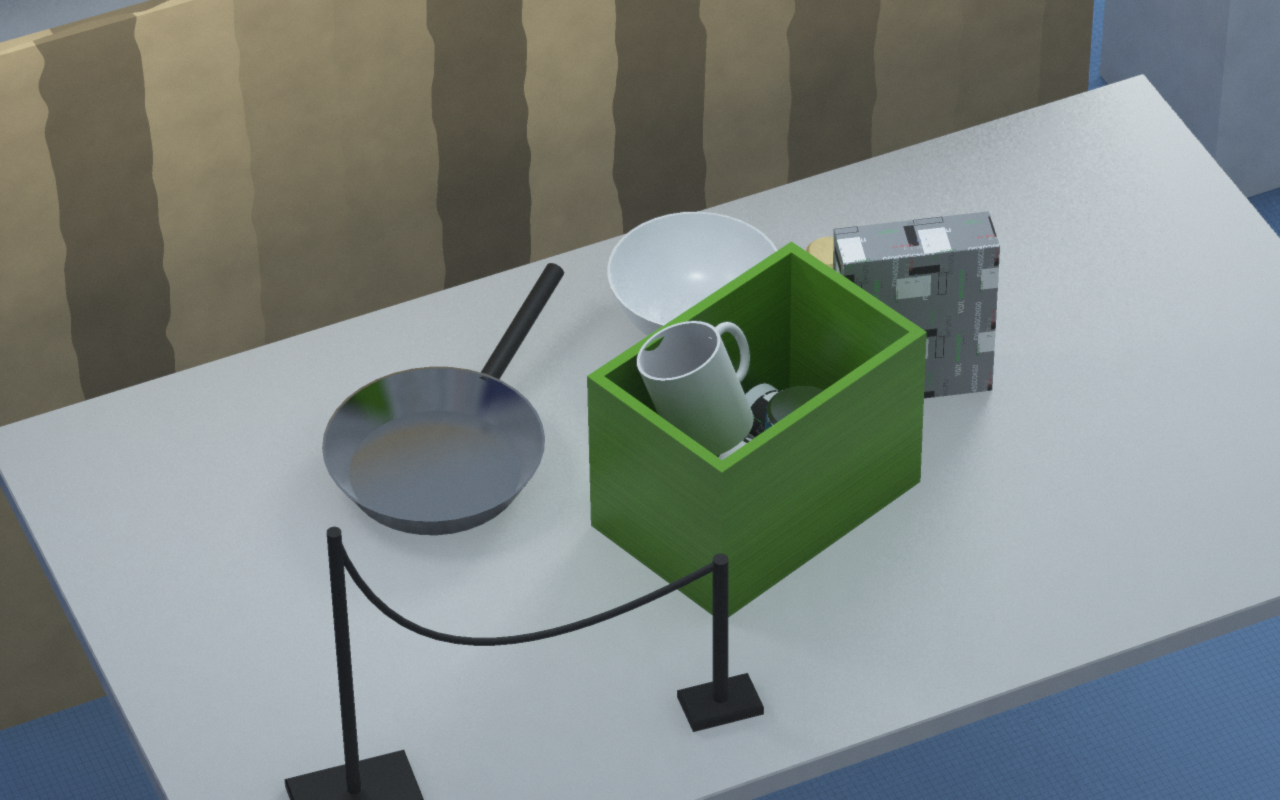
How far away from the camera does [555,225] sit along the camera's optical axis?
5602mm

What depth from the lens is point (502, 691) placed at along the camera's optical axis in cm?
493.7

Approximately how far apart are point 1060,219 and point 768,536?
684 millimetres

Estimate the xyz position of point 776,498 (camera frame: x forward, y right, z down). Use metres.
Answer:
(4.956, 0.142, 0.102)

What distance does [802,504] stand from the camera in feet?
16.404

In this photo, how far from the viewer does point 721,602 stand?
4799 mm

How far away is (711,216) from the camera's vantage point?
17.594ft

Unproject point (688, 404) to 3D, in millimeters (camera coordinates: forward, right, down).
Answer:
(4951, 50, 5)

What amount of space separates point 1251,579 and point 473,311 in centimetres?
93.6

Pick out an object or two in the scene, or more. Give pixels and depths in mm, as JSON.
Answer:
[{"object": "pan", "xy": [441, 438], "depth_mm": 5205}, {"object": "mug", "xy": [699, 383], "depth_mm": 4938}]

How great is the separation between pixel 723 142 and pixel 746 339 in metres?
0.565

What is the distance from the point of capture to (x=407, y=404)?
5.230 metres

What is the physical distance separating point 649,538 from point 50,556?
2.100ft

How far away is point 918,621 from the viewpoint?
5.003 m

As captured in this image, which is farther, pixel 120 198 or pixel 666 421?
pixel 120 198

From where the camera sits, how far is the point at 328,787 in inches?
189.91

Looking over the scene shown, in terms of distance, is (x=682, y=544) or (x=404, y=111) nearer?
(x=682, y=544)
